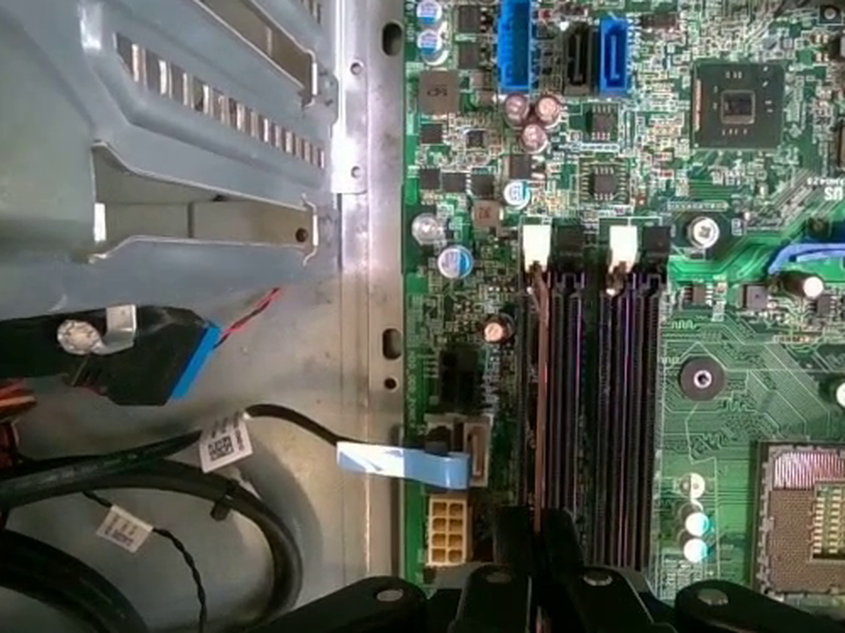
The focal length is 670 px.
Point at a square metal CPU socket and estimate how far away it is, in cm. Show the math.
Position in the image: (833, 518)
Edge pixels: (839, 445), (839, 594)
Size in pixels = 594 - 445 = 149 px
Physical size: about 4.2 cm
Distance from the camera = focal length * physical size / size in pixels = 670 * 4.2 / 149 = 18.9 cm
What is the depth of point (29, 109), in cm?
6.6
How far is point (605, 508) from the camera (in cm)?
18.1
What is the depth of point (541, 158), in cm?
17.8
